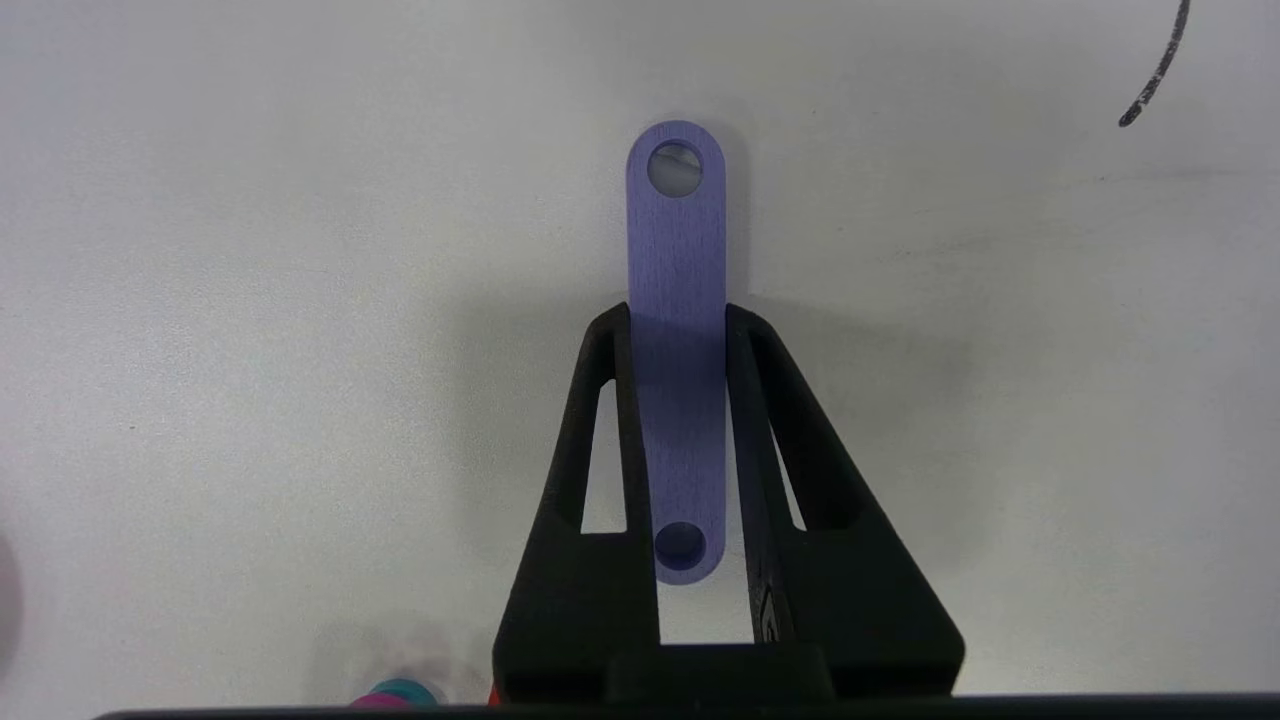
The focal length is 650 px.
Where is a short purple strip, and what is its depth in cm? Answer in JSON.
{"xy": [675, 250], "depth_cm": 11.1}
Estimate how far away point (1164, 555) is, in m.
0.129
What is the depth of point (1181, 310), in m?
0.122
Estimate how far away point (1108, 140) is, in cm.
11.8
